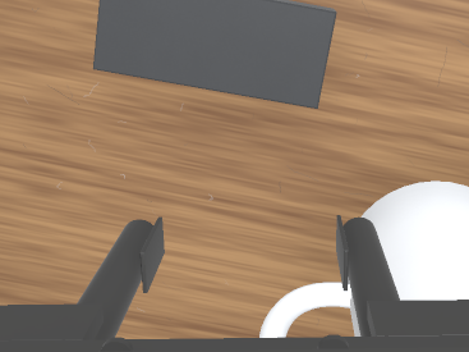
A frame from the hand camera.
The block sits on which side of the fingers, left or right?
left
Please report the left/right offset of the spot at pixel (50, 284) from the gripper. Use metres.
0.102 meters to the left
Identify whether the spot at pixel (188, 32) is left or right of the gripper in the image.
left
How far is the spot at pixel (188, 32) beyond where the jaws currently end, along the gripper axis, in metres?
0.081 meters
